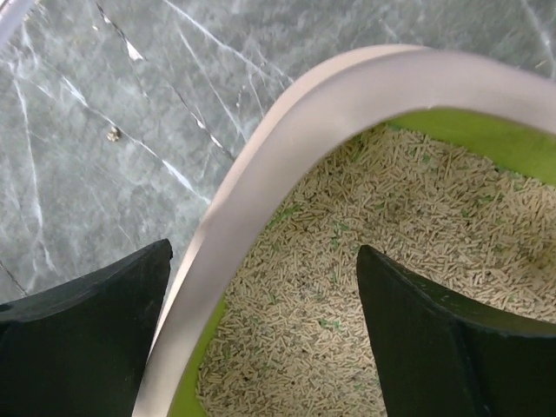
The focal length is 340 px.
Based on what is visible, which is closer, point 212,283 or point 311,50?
point 212,283

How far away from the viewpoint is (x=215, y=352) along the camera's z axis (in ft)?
0.77

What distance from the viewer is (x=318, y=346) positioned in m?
0.24

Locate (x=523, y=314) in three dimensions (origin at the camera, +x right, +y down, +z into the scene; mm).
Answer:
(153, 64, 208)

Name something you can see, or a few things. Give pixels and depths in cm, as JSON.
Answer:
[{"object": "granules", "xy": [417, 200], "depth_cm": 21.8}]

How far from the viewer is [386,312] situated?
0.361 ft

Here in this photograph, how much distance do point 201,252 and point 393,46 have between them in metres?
0.19

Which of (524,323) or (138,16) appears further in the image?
(138,16)

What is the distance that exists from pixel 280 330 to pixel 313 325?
0.93 inches

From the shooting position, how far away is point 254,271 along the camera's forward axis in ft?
0.75

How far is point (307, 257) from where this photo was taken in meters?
0.23

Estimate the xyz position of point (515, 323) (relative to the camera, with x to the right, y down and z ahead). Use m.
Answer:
(0.048, 0.023, 0.067)

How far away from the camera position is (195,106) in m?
0.26

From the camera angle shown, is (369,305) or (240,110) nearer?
(369,305)

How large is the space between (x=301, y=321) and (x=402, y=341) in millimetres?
149

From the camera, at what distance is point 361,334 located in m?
0.23

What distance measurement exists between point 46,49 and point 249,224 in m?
0.28

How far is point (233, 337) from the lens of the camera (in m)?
0.24
